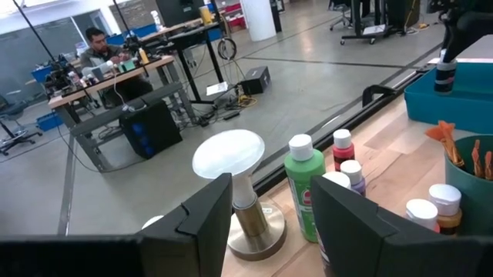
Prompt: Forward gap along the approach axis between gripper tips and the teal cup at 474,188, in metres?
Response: 0.118m

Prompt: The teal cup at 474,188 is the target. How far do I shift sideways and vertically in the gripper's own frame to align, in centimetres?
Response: right by 21.3cm, down by 7.2cm

